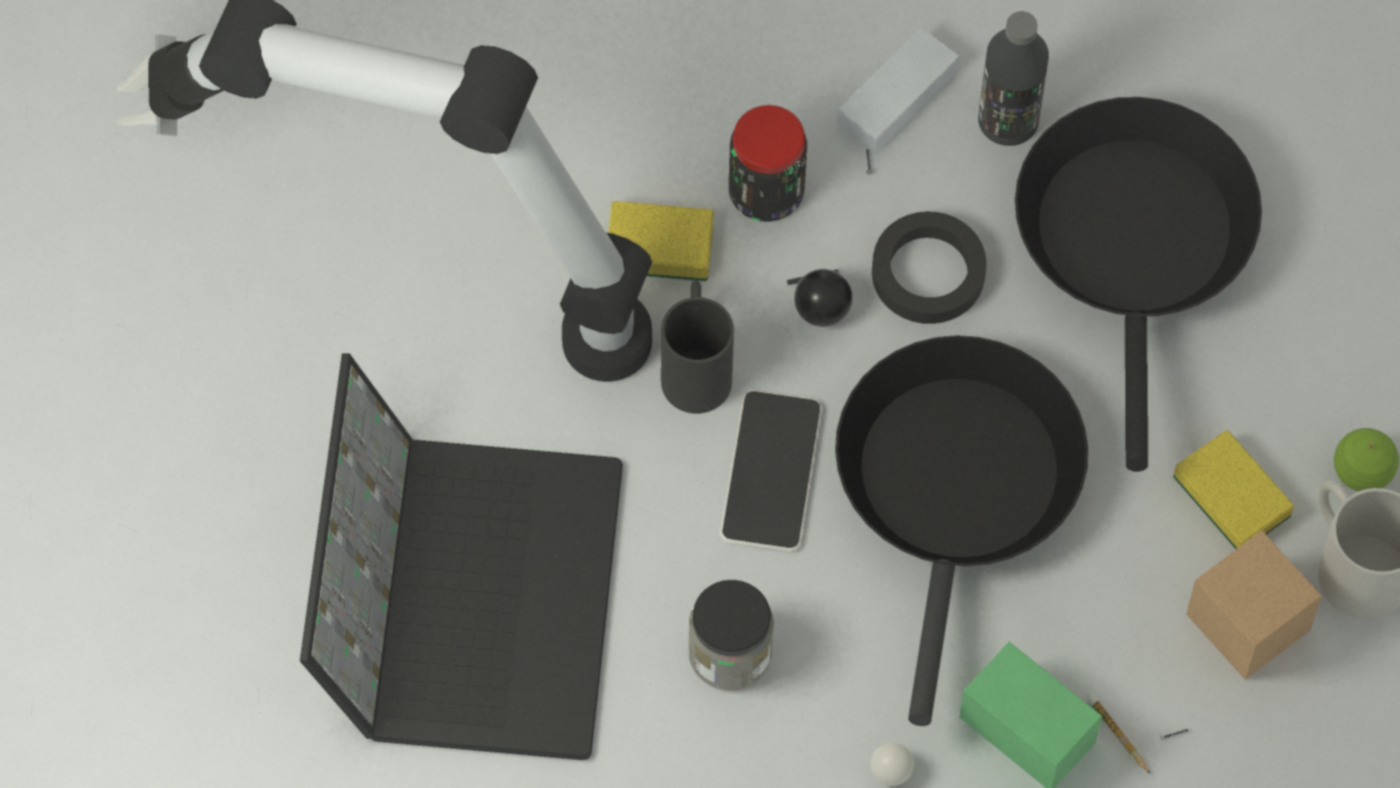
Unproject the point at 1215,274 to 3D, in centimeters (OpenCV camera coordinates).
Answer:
(50.0, -11.6, 466.5)

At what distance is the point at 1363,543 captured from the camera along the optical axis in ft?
14.927

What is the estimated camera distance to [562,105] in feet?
15.566

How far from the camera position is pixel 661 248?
464.4 cm

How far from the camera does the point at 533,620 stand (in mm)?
4500

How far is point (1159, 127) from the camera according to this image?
4.717 meters

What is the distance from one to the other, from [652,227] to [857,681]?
499 mm

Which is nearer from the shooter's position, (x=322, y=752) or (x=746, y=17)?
(x=322, y=752)

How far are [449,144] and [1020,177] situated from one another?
0.562 metres

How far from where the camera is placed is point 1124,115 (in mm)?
4713

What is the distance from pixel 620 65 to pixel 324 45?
1.754ft

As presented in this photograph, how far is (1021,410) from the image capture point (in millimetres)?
4605

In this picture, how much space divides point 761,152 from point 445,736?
63.9 cm

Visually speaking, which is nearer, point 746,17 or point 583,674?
point 583,674

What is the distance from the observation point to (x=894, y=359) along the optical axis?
15.045 ft

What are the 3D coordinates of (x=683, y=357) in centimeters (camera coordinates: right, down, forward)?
(-1.5, -3.4, 450.3)
